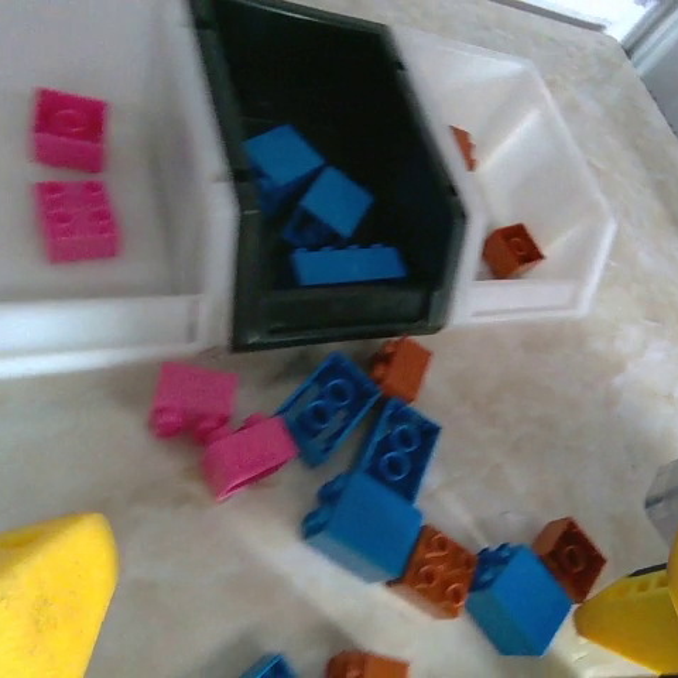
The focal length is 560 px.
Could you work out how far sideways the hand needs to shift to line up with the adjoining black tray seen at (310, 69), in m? I'd say 0.049 m left.
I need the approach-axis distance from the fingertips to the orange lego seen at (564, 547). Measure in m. The orange lego seen at (564, 547) is 0.147 m ahead.
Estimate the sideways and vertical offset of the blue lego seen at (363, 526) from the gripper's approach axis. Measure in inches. The alignment correction needed for the blue lego seen at (363, 526) in the tool frame is 0.5 in left and 4.1 in down.
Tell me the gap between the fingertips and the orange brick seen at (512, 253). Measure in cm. The fingertips are 31.2 cm from the orange brick seen at (512, 253).
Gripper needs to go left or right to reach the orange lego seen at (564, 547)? Should be right.
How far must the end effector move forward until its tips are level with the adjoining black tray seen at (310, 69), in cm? The adjoining black tray seen at (310, 69): 29.8 cm.
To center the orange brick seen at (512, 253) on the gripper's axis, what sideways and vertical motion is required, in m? The in-plane displacement from the gripper axis to the orange brick seen at (512, 253) amounts to 0.082 m right and 0.039 m down.
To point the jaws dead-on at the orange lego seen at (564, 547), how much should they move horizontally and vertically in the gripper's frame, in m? The sideways and vertical offset from the gripper's axis to the orange lego seen at (564, 547) is 0.092 m right and 0.153 m down.
